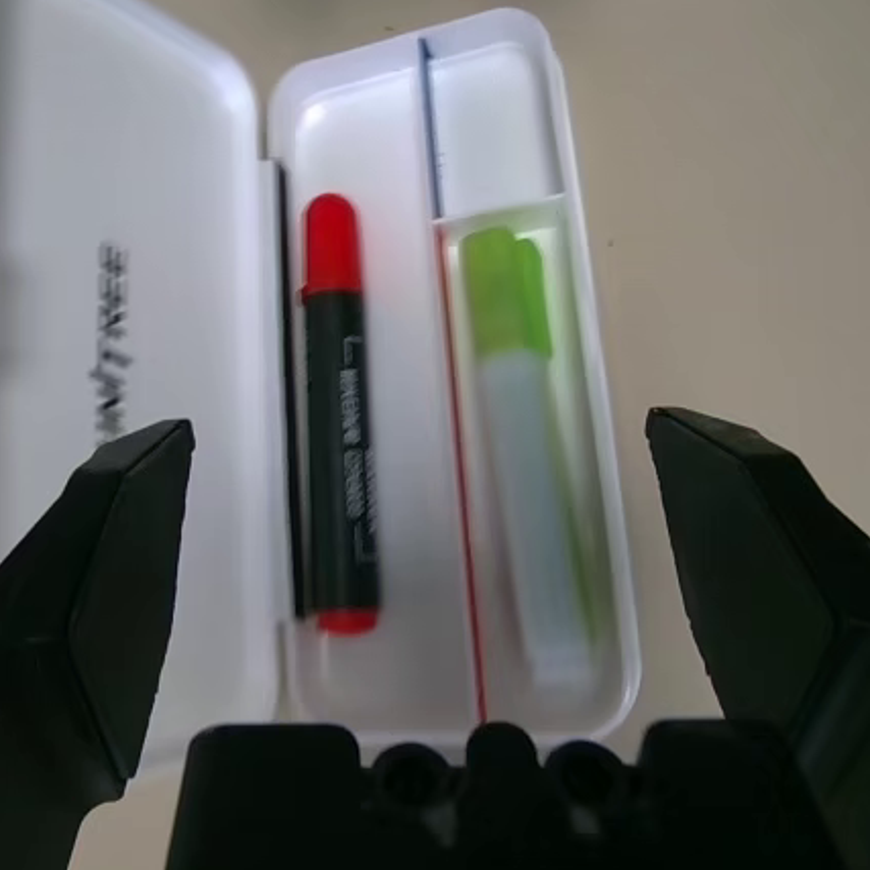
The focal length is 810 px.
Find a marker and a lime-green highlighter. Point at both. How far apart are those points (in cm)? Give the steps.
Marker: at (341, 469), depth ≈ 20.6 cm
Lime-green highlighter: at (498, 261), depth ≈ 20.3 cm
Difference across the image ≈ 6.6 cm
Depth difference = 20.6 - 20.3 = 0.3 cm
Total distance = √(difference across the image² + depth difference²) = √(6.6² + 0.3²) = 6.6 cm
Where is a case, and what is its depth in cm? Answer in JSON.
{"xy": [119, 267], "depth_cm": 19.8}
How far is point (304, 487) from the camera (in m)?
0.212
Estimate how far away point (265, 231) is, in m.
0.231
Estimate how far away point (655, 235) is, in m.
0.210
